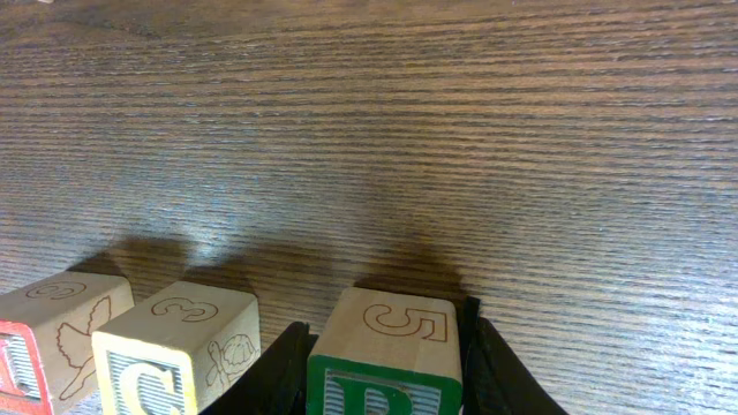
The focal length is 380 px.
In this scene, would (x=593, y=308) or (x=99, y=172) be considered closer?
(x=593, y=308)

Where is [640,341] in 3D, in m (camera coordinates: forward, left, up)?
(0.088, -0.065, -0.032)

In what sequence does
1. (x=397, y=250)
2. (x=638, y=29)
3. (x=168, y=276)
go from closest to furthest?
(x=638, y=29) < (x=397, y=250) < (x=168, y=276)

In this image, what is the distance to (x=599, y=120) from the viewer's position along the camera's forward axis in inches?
3.13

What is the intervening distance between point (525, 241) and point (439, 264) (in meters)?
0.021

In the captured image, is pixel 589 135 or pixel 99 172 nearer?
pixel 589 135

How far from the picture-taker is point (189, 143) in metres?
0.106

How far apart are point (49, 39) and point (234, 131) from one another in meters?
0.066

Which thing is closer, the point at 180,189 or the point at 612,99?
the point at 612,99

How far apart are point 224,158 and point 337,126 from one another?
0.114 ft

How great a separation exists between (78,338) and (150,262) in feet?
0.091

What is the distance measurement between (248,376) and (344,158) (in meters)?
0.054

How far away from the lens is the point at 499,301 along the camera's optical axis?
0.095 meters

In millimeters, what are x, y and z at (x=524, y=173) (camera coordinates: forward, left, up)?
(86, -36, 8)

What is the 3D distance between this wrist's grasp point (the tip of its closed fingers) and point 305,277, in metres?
0.026

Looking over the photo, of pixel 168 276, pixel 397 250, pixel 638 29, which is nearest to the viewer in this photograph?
pixel 638 29

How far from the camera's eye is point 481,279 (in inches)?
3.71

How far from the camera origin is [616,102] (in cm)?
7.8

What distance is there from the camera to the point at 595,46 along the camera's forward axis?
7.6 centimetres

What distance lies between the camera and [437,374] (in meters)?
0.071

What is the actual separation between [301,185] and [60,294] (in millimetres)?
84

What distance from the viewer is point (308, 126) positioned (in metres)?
0.096

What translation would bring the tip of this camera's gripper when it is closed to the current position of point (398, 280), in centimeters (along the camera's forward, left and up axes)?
(0.5, -0.9, 1.5)

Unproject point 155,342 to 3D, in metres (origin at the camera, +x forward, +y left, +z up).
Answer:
(0.089, 0.050, -0.033)

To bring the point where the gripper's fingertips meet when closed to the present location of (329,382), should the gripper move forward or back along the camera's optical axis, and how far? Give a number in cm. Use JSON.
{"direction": "back", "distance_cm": 2.0}

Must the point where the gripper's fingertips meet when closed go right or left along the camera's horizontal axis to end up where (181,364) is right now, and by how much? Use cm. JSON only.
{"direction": "left", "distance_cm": 4.3}

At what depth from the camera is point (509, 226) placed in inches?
3.52
